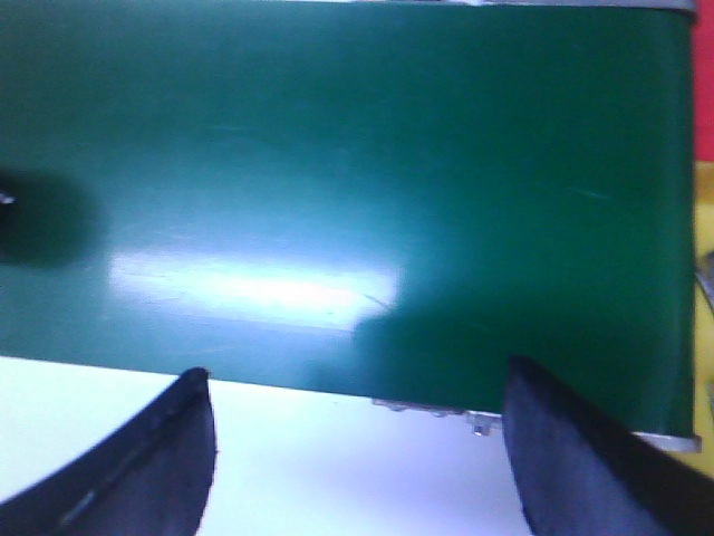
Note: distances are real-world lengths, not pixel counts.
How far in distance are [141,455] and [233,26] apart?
0.181 m

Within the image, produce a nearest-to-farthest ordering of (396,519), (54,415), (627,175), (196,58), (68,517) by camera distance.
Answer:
(68,517), (627,175), (196,58), (396,519), (54,415)

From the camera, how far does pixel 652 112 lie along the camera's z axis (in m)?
0.198

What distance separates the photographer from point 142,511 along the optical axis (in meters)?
0.079

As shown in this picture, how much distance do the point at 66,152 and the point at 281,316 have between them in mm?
108

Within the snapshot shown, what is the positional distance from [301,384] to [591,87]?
150mm

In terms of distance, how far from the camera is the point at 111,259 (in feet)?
0.693

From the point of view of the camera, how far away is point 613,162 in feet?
0.646

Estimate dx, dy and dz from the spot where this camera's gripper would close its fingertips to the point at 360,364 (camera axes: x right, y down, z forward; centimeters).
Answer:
(0.0, 0.8, 8.2)

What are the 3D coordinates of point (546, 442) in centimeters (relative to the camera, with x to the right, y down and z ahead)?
(3.2, 3.2, 9.3)

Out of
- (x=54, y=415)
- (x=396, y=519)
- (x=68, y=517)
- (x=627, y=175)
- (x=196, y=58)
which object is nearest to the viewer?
(x=68, y=517)

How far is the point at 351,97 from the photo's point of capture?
0.685 feet

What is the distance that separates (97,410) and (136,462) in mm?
229

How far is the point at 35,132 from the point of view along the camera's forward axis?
0.220 metres

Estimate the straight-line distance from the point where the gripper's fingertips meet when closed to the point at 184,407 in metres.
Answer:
0.039

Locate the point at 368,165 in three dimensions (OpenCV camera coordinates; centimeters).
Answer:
(0.6, -3.3, 20.6)

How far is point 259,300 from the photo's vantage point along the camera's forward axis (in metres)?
0.204

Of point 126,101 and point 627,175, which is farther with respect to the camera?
point 126,101

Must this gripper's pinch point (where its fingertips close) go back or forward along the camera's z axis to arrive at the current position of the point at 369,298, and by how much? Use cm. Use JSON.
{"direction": "forward", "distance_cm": 8.4}

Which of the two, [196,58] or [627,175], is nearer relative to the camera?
[627,175]

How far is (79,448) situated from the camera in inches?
10.96

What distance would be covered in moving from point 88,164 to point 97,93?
29mm

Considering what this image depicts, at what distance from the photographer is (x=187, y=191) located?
0.211 m

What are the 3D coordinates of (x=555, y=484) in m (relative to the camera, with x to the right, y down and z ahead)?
(0.033, 0.037, 0.091)

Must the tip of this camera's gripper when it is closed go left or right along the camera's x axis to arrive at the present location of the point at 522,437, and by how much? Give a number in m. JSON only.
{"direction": "right", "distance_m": 0.029}

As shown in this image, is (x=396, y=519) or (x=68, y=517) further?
(x=396, y=519)

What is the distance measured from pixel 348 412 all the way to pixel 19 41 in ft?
0.704
